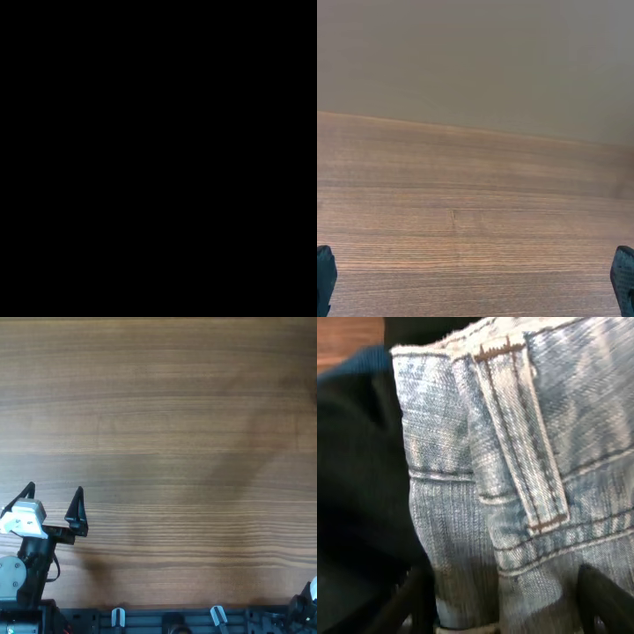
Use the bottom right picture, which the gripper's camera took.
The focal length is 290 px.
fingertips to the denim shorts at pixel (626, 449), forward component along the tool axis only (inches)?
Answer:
0.6 in
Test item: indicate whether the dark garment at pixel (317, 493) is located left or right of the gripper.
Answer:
left
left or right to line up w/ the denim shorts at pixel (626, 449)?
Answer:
right
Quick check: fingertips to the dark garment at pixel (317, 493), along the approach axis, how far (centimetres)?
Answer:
1.1 cm
